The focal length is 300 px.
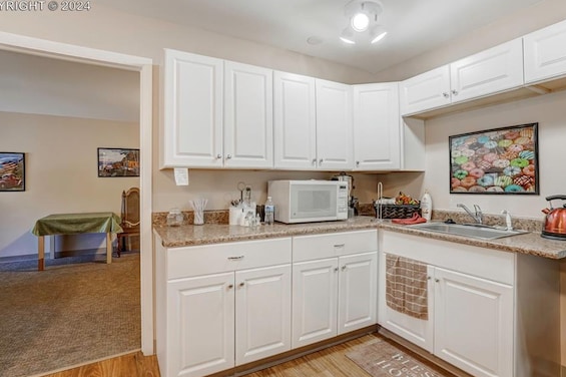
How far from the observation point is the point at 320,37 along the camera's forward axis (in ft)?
8.24

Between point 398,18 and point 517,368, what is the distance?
232 centimetres

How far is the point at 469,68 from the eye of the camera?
2142 mm

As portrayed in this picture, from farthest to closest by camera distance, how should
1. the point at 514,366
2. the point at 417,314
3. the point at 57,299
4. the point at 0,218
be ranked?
the point at 0,218, the point at 57,299, the point at 417,314, the point at 514,366

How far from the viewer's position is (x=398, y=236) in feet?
7.45

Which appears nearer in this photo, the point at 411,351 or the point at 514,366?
the point at 514,366

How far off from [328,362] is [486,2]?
266cm

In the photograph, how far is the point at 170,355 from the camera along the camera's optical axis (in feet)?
5.60

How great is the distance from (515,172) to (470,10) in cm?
119

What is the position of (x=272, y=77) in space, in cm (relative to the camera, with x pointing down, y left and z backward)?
(-87, 8, -238)

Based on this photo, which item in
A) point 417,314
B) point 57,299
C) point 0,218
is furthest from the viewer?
point 0,218

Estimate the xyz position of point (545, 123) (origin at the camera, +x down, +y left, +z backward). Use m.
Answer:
(-0.43, -1.76, -1.99)

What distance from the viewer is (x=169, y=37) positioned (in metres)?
2.34

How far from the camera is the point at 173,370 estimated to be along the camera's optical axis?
5.61 feet

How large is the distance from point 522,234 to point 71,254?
624 centimetres

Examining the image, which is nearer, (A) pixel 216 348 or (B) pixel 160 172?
(A) pixel 216 348

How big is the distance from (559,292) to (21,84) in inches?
219

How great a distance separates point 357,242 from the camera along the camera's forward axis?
2.32m

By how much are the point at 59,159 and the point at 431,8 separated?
5782 millimetres

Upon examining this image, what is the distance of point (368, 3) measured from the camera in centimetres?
196

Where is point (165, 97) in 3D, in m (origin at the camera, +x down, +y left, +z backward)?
(-0.60, 0.78, -2.03)

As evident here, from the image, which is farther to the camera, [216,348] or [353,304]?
[353,304]

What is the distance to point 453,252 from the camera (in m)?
1.89
